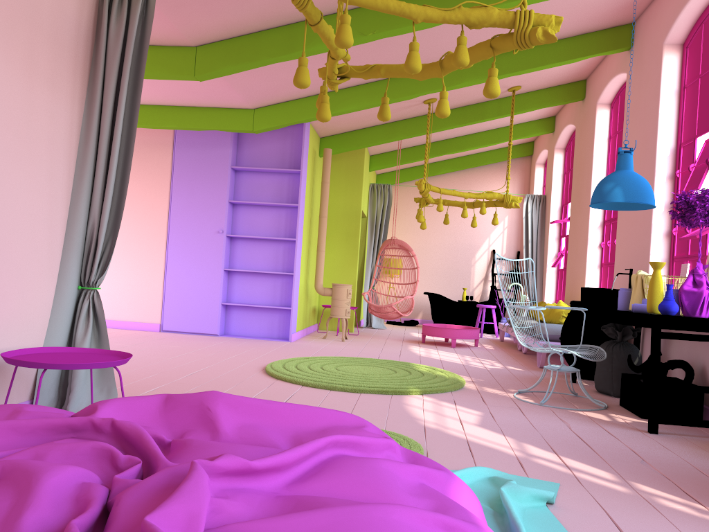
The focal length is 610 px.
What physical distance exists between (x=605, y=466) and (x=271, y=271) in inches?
234

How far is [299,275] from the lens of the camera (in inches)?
339

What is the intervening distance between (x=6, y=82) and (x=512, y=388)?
4652 millimetres

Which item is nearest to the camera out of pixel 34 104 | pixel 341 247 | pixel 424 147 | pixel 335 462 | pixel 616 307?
pixel 335 462

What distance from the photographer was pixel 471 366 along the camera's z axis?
23.4ft

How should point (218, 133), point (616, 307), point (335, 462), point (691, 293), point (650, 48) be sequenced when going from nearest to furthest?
point (335, 462) < point (691, 293) < point (616, 307) < point (650, 48) < point (218, 133)

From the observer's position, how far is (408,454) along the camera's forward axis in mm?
2287

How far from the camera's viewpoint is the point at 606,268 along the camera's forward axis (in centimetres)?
835

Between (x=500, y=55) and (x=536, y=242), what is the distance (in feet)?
16.2

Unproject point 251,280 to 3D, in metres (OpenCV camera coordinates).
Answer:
(-1.45, 0.10, 8.63)

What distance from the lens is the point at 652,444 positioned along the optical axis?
3.90m

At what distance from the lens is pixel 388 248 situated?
10124 mm

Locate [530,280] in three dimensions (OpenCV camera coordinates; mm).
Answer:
(3284, 145, 11443)

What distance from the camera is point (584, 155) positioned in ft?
29.7

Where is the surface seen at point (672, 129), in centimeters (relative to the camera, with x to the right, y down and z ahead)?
(323, -146, 624)

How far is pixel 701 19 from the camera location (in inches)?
231

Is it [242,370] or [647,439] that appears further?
[242,370]

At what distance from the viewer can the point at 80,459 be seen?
1.64 m

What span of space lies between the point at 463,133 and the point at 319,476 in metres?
10.2

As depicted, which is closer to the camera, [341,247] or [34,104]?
[34,104]

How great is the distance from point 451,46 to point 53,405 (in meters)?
5.40

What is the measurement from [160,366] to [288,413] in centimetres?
380

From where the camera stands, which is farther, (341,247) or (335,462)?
(341,247)
